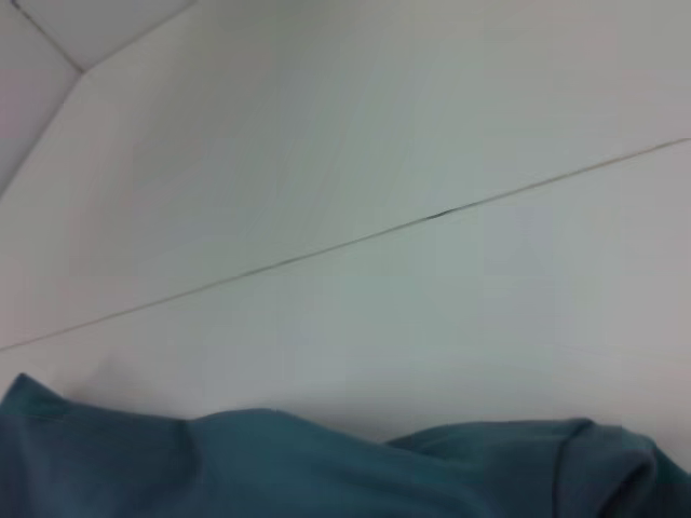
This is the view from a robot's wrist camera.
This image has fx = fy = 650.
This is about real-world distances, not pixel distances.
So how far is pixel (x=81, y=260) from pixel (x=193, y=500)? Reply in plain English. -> The estimated distance from pixel (x=193, y=500) to pixel (x=81, y=260) is 13.6 in.
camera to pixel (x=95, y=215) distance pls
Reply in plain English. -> The distance between the camera and pixel (x=95, y=215) comes out to 25.4 in.
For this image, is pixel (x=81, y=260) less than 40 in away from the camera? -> Yes.
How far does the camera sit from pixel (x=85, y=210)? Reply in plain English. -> From the lens, pixel (x=85, y=210) is about 26.2 in away.
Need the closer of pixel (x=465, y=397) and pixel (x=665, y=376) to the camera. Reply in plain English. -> Between pixel (x=465, y=397) and pixel (x=665, y=376), the one that comes first in depth is pixel (x=665, y=376).
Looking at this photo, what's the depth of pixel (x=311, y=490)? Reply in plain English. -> From the lens, pixel (x=311, y=490) is about 11.0 in away.
